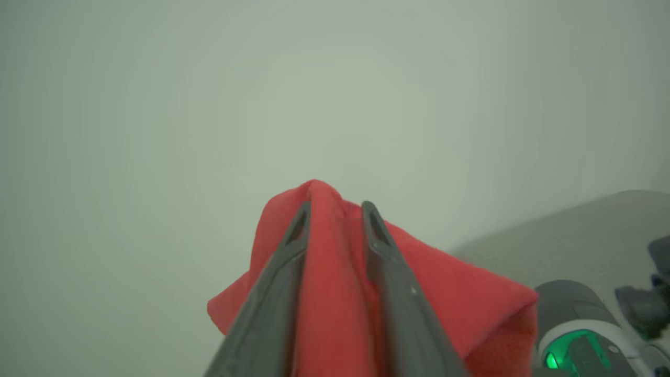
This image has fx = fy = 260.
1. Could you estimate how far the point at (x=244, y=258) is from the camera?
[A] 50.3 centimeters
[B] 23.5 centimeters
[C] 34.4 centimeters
A
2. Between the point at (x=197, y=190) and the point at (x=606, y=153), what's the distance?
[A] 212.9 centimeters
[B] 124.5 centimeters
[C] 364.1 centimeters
B
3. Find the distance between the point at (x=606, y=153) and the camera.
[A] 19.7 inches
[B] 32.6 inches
B
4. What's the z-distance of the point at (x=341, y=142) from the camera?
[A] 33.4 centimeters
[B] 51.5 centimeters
B
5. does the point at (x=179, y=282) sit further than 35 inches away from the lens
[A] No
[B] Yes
A
